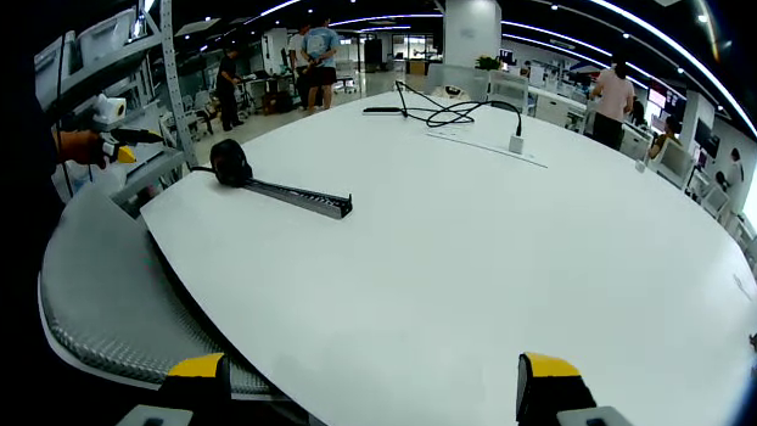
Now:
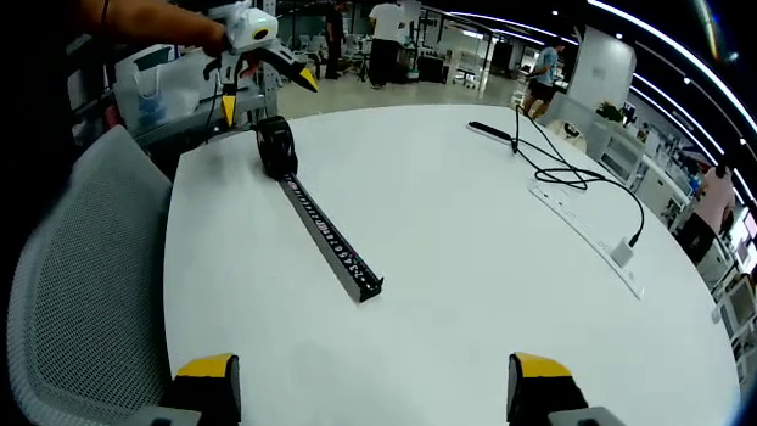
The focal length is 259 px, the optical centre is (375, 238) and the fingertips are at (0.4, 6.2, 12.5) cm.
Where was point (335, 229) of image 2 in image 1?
[302, 190]
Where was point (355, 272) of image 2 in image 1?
[330, 203]
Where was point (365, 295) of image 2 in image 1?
[344, 211]
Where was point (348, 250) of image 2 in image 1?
[318, 195]
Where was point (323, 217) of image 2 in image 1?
[289, 189]
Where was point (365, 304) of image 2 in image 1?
[346, 217]
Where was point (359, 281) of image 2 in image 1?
[337, 205]
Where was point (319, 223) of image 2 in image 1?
[289, 192]
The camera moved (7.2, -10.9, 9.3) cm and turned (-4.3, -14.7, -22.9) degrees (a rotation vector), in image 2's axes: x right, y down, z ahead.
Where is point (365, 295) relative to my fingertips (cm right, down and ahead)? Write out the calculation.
In image 1: (344, 211)
Lens distortion: small
Corrected for the turn = (344, 211) rotated by (4.3, 14.7, 22.9) degrees = (426, 194)
Parallax in y = 194 - 295 = -101 px
Pixels from centre = 194 - 238 = -44 px
Depth = (focal length * move down - pixels from centre * move ahead) / parallax = (259 * (-10.9) - (-44) * 9.3) / (-101) = (-2823.1 - (-409.2)) / (-101) = -2413.9 / (-101) = 23.9 cm
Right of the camera = (x - centre x) * depth / focal length = (365 - 375) * 23.9 / 259 = -0.9 cm
Down from the camera = (y - centre y) * depth / focal length = (295 - 238) * 23.9 / 259 = 5.3 cm
Offset = (right, down, depth) - fingertips = (-0.9, 5.3, 23.9) - (0.4, 6.2, 12.5) = (-1.3, -0.9, 11.4) cm
Between the fingers? no
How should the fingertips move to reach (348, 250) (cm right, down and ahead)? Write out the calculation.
In image 1: (318, 195)
Lens distortion: small
Corrected for the turn = (318, 195) rotated by (4.3, 14.7, 22.9) degrees = (408, 170)
Parallax in y = 170 - 250 = -80 px
Pixels from centre = 170 - 238 = -68 px
Depth = (focal length * move down - pixels from centre * move ahead) / parallax = (259 * (-10.9) - (-68) * 9.3) / (-80) = (-2823.1 - (-632.4)) / (-80) = -2190.7 / (-80) = 27.4 cm
Right of the camera = (x - centre x) * depth / focal length = (348 - 375) * 27.4 / 259 = -2.9 cm
Down from the camera = (y - centre y) * depth / focal length = (250 - 238) * 27.4 / 259 = 1.3 cm
Offset = (right, down, depth) - fingertips = (-2.9, 1.3, 27.4) - (0.4, 6.2, 12.5) = (-3.3, -4.9, 14.9) cm
Between the fingers? no
